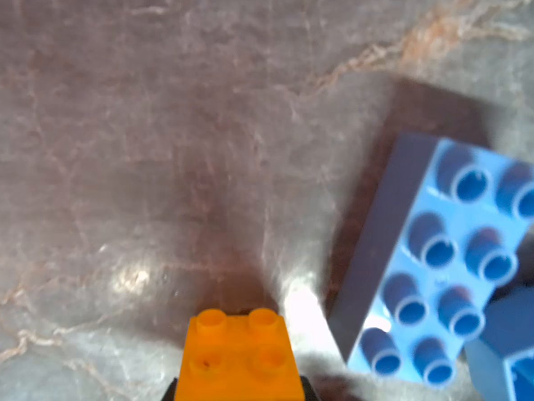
Question: How far is the studs-up blue brick at (458, 203) from where the picture was taken?
Answer: roughly 7.1 centimeters

Question: What length does the studs-up blue brick at (458, 203) have?
Answer: roughly 6.0 centimeters

Question: From this vantage point, how far off is the yellow lego at (239, 394)?
Answer: roughly 7.3 centimeters

